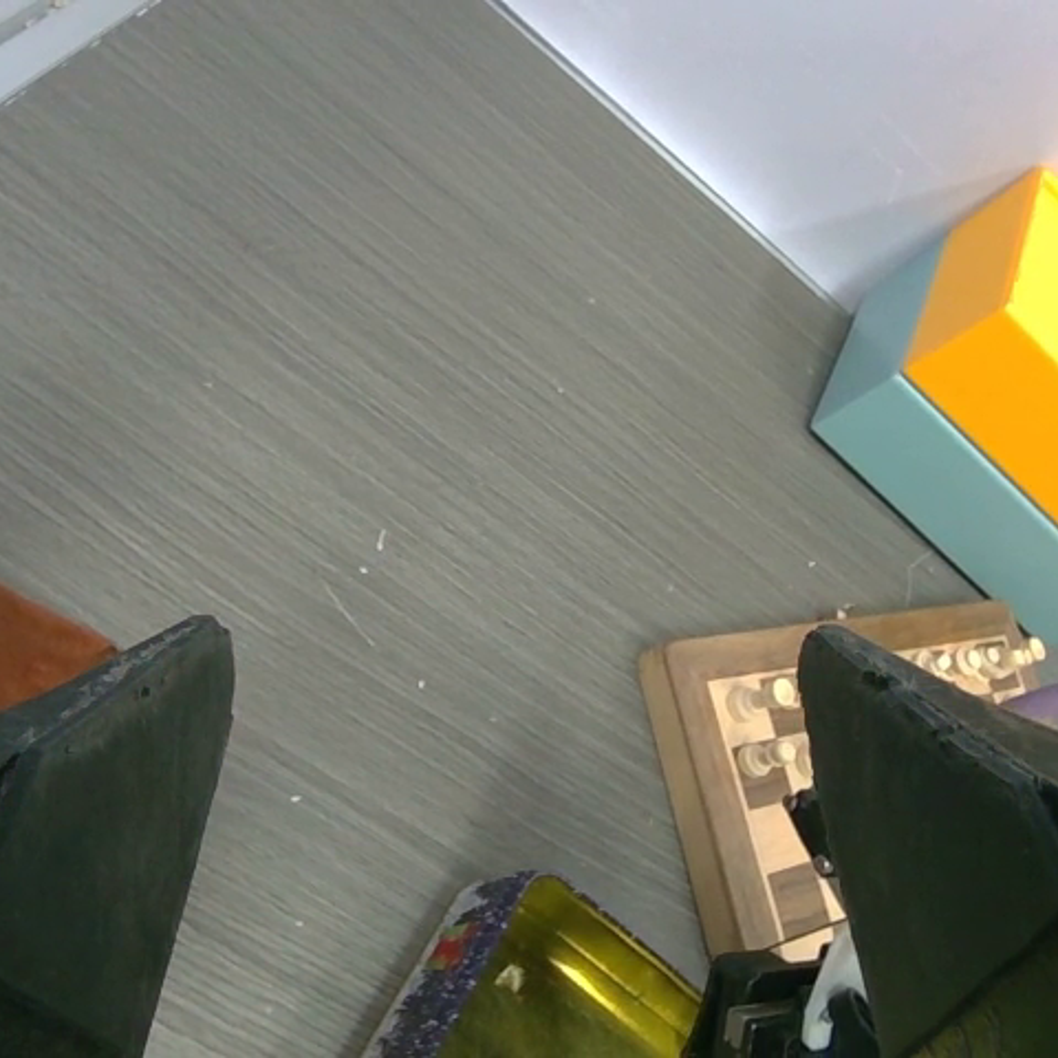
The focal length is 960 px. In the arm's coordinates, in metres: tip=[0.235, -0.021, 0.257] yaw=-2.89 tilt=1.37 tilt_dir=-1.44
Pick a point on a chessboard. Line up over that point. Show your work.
Chessboard: at (719, 677)
Spot straight below the gripper: (175, 851)
Gap right in the image ~ 0.235 m
Gap up in the image ~ 0.094 m
Image right, in the arm's axes = (cos(yaw), sin(yaw)) = (cos(-2.89), sin(-2.89)) = (-0.969, -0.249)
Image up, in the arm's axes = (-sin(yaw), cos(yaw)) = (0.249, -0.969)
Move = gap right * image right + gap up * image up = 0.235 * (-0.969, -0.249) + 0.094 * (0.249, -0.969) = (-0.204, -0.150) m
New position = tip + move = (0.235, -0.021) + (-0.204, -0.150) = (0.031, -0.171) m
Length of the move = sqrt((-0.204)**2 + (-0.150)**2) = 0.253 m
Lined up before moving (within 0.02 m)? 0.253 >= 0.02, so no
